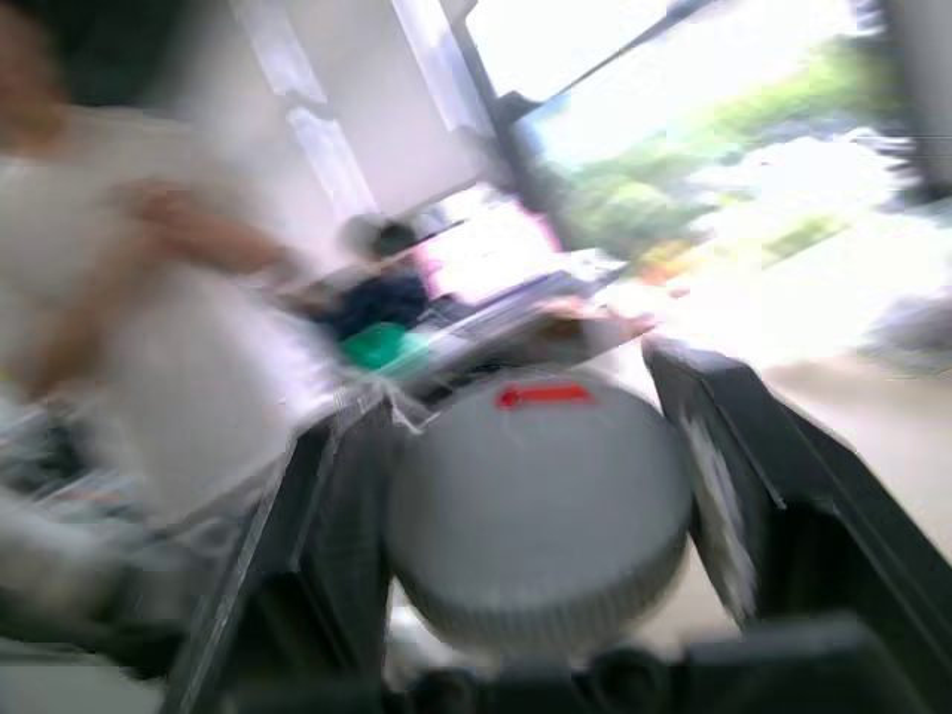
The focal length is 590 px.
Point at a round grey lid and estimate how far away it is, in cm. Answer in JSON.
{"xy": [534, 512], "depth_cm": 7.9}
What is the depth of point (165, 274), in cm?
96.5
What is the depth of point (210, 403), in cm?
97.4
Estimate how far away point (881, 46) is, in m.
0.861
